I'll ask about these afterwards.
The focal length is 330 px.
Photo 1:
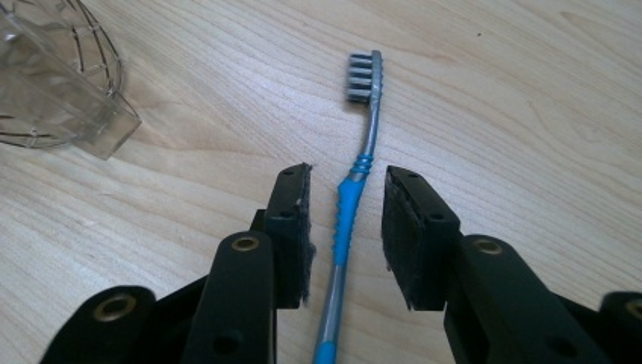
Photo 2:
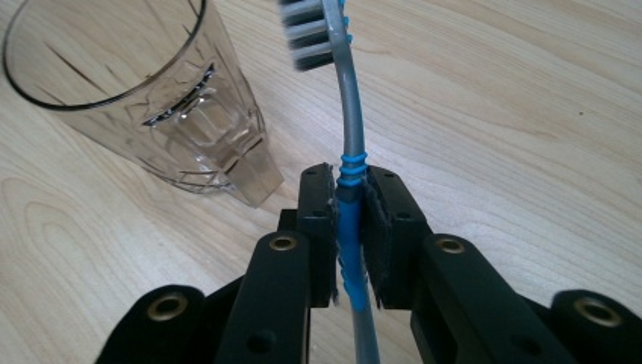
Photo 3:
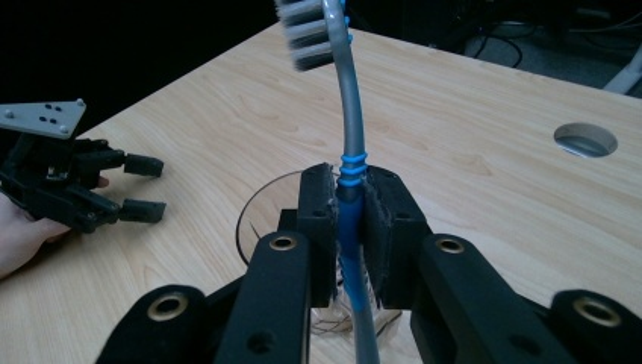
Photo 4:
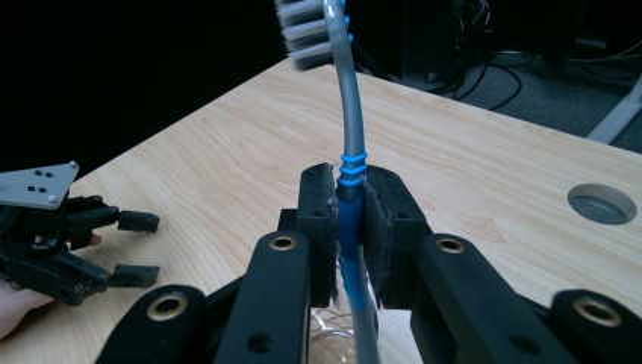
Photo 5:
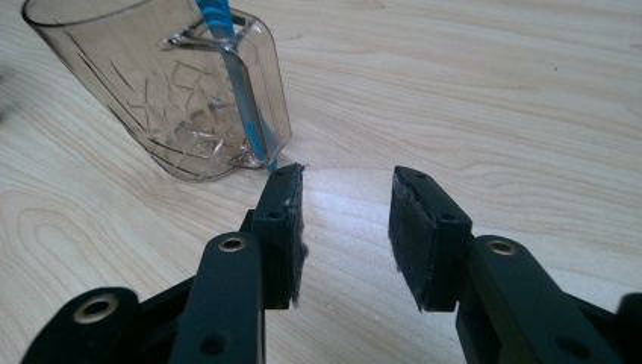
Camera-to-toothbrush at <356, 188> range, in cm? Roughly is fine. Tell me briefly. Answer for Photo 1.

15 cm from the camera.

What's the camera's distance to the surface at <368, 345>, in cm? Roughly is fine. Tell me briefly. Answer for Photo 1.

Maybe 14 cm.

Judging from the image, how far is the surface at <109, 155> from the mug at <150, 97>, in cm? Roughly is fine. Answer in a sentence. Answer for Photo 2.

It's about 14 cm.

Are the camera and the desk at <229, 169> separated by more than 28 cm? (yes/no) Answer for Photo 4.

yes

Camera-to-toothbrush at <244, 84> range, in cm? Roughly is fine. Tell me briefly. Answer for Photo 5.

Somewhere near 13 cm.

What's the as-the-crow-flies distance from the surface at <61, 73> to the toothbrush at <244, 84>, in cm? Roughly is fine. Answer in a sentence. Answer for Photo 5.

It comes to 27 cm.

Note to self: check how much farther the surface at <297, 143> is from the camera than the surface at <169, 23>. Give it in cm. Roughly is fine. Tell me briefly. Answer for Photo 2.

by 5 cm

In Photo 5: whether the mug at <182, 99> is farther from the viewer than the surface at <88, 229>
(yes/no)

no

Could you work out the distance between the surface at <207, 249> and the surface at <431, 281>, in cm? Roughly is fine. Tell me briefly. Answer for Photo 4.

Around 32 cm.

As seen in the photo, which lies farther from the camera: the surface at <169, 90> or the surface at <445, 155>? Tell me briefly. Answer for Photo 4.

The surface at <169, 90>, by depth.

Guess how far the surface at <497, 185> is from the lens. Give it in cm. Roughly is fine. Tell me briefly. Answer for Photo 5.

Roughly 17 cm from the viewpoint.

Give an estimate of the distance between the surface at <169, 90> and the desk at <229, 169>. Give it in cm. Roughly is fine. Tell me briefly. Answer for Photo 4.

Roughly 44 cm.

